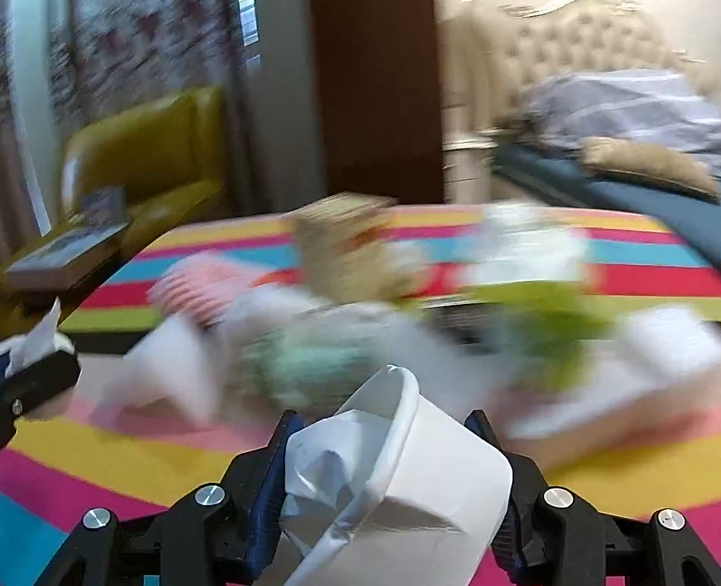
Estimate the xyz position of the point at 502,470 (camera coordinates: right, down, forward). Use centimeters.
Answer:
(3.2, 3.9, 7.8)

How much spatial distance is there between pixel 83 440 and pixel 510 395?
0.304 meters

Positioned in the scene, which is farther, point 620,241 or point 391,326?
point 620,241

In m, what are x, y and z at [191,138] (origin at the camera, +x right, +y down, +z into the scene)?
(-0.699, -0.643, 1.441)

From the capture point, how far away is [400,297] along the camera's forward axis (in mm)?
351

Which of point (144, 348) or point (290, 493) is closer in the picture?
point (290, 493)

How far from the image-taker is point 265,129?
1564 millimetres

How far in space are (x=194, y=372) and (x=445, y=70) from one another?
0.769m

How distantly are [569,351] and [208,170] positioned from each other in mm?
1631

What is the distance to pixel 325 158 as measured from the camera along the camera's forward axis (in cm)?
79.4

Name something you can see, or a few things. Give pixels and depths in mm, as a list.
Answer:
- bed [711, 232]: 750 mm
- white paper cup [412, 517]: 66 mm

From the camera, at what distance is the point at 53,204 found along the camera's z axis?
146.8 cm

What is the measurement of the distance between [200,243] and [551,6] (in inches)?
86.56

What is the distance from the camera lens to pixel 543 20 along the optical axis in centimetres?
156.5

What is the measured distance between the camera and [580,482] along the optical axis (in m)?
0.172

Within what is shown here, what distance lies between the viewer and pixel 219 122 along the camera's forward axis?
154.9cm

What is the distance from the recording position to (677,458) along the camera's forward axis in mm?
165

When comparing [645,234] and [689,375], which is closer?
[689,375]
